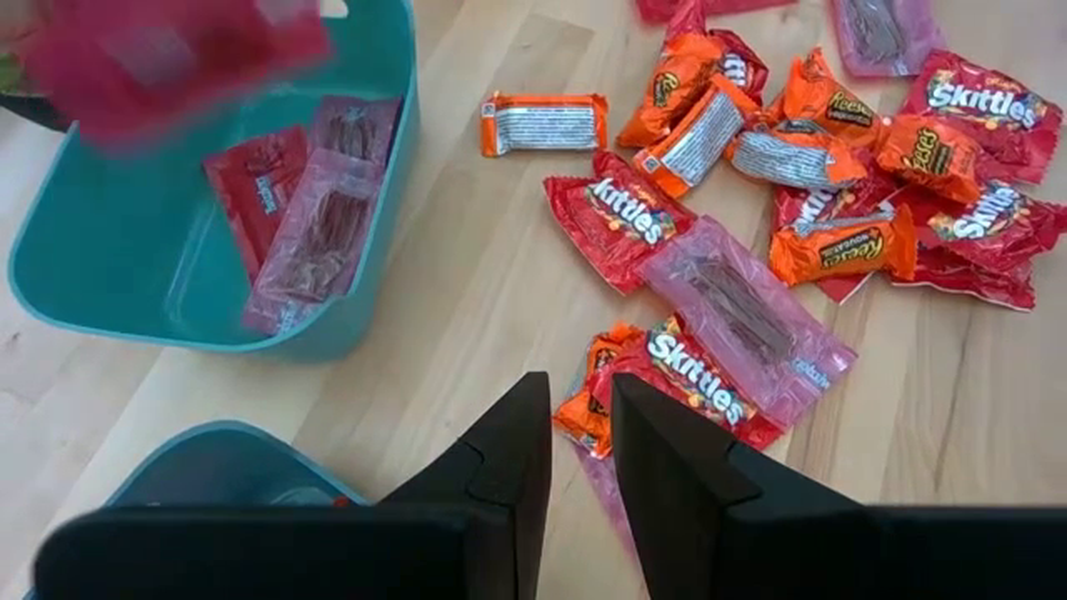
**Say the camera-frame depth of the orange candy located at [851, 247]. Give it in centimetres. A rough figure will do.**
about 28cm

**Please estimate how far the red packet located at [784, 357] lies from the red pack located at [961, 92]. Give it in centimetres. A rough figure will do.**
about 21cm

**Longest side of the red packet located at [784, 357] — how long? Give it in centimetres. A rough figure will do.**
about 11cm

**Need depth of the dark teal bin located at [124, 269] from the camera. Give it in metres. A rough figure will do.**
about 0.28m

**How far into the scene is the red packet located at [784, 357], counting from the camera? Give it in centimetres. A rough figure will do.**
about 28cm

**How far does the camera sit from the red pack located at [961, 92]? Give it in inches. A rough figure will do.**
about 13in

